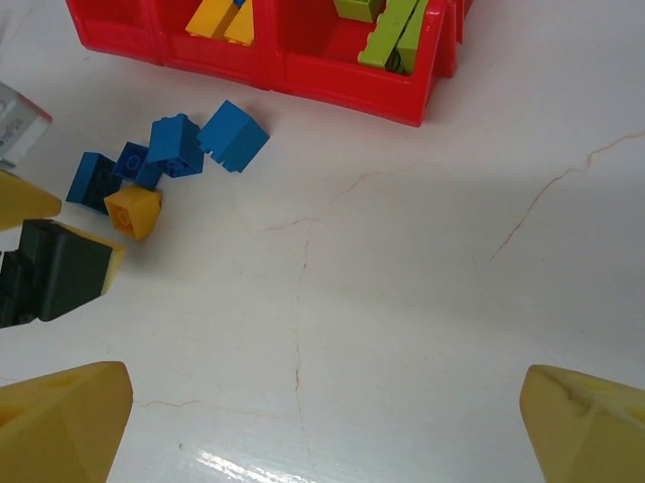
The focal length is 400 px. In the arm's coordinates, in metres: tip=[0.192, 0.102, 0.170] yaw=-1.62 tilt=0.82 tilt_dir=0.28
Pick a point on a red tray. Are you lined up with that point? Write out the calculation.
Red tray: at (305, 49)
Where the gripper would land, going straight down: (410, 371)
Gap right in the image ≈ -0.061 m
Gap up in the image ≈ 0.230 m
Image right, in the arm's axes = (cos(yaw), sin(yaw)) = (cos(-1.62), sin(-1.62)) = (-0.049, -0.999)
Image up, in the arm's axes = (-sin(yaw), cos(yaw)) = (0.999, -0.049)
Move = gap right × image right + gap up × image up = -0.061 × (-0.049, -0.999) + 0.230 × (0.999, -0.049) = (0.233, 0.050) m
Goal = tip + move = (0.192, 0.102) + (0.233, 0.050) = (0.425, 0.152) m
Length of the move = √(0.233² + 0.050²) = 0.238 m
Lined up (within 0.02 m)? 0.238 ≥ 0.02, so no
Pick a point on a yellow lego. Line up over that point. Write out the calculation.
Yellow lego: at (209, 17)
Where the gripper would land, going straight down: (410, 371)
Gap right in the image ≈ -0.148 m
Gap up in the image ≈ 0.283 m
Image right, in the arm's axes = (cos(yaw), sin(yaw)) = (cos(-1.62), sin(-1.62)) = (-0.049, -0.999)
Image up, in the arm's axes = (-sin(yaw), cos(yaw)) = (0.999, -0.049)
Move = gap right × image right + gap up × image up = -0.148 × (-0.049, -0.999) + 0.283 × (0.999, -0.049) = (0.290, 0.134) m
Goal = tip + move = (0.192, 0.102) + (0.290, 0.134) = (0.482, 0.236) m
Length of the move = √(0.290² + 0.134²) = 0.319 m
Lined up before moving (within 0.02 m)? 0.319 ≥ 0.02, so no
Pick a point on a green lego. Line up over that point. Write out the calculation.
Green lego: at (379, 54)
Where the gripper would land, going straight down: (410, 371)
Gap right in the image ≈ -0.005 m
Gap up in the image ≈ 0.203 m
Image right, in the arm's axes = (cos(yaw), sin(yaw)) = (cos(-1.62), sin(-1.62)) = (-0.049, -0.999)
Image up, in the arm's axes = (-sin(yaw), cos(yaw)) = (0.999, -0.049)
Move = gap right × image right + gap up × image up = -0.005 × (-0.049, -0.999) + 0.203 × (0.999, -0.049) = (0.203, -0.005) m
Goal = tip + move = (0.192, 0.102) + (0.203, -0.005) = (0.395, 0.097) m
Length of the move = √(0.203² + (-0.005)²) = 0.203 m
Lined up before moving (within 0.02 m)? 0.203 ≥ 0.02, so no
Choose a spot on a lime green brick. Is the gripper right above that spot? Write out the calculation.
Lime green brick: at (408, 42)
Where the gripper would land, going straight down: (410, 371)
Gap right in the image ≈ 0.015 m
Gap up in the image ≈ 0.207 m
Image right, in the arm's axes = (cos(yaw), sin(yaw)) = (cos(-1.62), sin(-1.62)) = (-0.049, -0.999)
Image up, in the arm's axes = (-sin(yaw), cos(yaw)) = (0.999, -0.049)
Move = gap right × image right + gap up × image up = 0.015 × (-0.049, -0.999) + 0.207 × (0.999, -0.049) = (0.206, -0.025) m
Goal = tip + move = (0.192, 0.102) + (0.206, -0.025) = (0.398, 0.077) m
Length of the move = √(0.206² + (-0.025)²) = 0.208 m
Lined up (within 0.02 m)? 0.208 ≥ 0.02, so no
